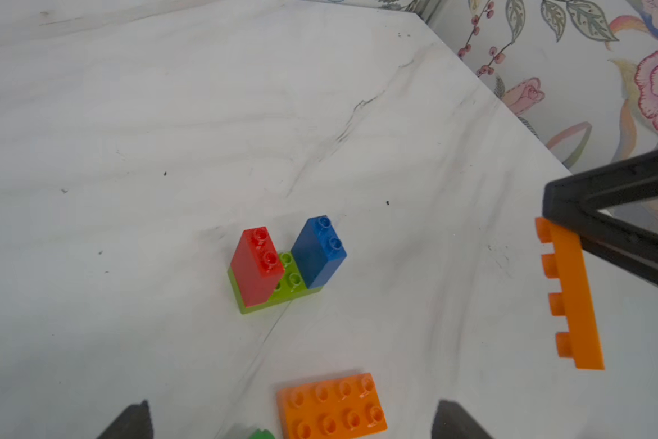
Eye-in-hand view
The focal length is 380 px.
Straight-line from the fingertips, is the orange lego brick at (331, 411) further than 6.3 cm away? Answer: Yes.
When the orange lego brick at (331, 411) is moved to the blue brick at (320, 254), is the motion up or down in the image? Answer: up
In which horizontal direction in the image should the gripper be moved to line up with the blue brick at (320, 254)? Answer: right
